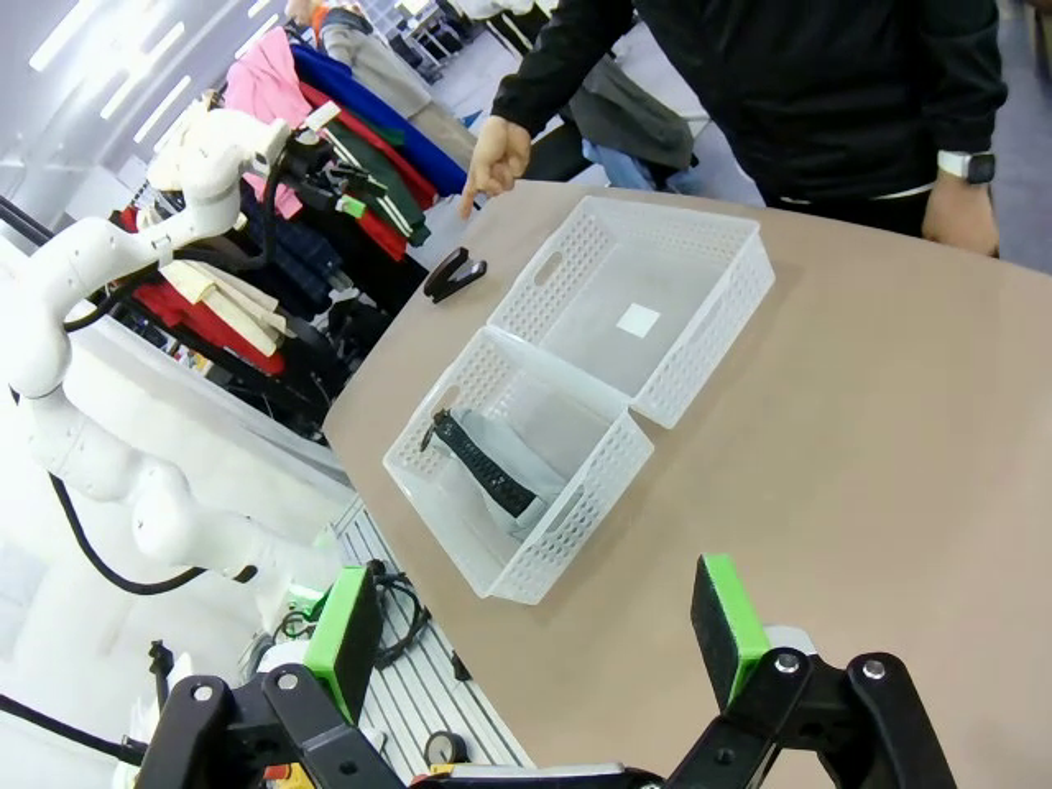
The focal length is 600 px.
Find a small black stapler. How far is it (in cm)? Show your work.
Pixel: (452, 278)
Edges: (424, 293), (473, 260)
Span in pixels = √((473 − 424)² + (293 − 260)²) = 59 px
Real span ≈ 10.3 cm
Depth = focal length × real span ÷ span in pixels = 600 × 10.3 ÷ 59 = 104.7 cm
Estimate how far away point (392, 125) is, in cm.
184.9
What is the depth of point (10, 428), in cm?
129.9
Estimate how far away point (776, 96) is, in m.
0.53
